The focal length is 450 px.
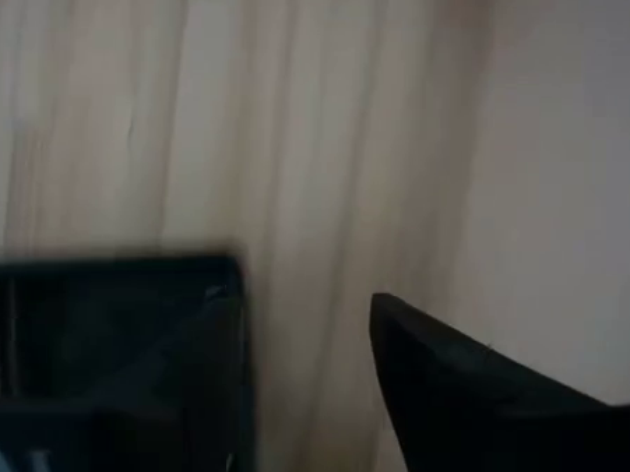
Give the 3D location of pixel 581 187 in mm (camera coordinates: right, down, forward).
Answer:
(108, -20, 193)

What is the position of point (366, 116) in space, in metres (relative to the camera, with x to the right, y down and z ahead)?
(0.022, -0.051, 0.198)

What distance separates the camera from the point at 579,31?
0.632 ft

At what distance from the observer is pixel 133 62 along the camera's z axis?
20.6 centimetres

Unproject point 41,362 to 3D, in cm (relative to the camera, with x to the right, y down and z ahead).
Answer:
(-12.7, 5.9, 19.8)

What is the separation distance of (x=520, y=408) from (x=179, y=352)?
0.049 metres

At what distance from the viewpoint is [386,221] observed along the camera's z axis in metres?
0.198

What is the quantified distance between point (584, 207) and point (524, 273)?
0.116 ft

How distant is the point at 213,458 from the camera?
74 mm

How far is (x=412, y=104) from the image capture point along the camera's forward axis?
7.73 inches

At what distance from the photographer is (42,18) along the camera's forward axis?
21.0 centimetres

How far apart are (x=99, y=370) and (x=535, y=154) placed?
0.211m

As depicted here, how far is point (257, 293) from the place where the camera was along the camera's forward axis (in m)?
0.202

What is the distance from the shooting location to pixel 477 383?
0.218ft

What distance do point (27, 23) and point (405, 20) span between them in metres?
0.182

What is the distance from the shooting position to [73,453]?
0.106ft

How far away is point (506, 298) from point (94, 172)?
193 millimetres

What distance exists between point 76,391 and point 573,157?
238 mm
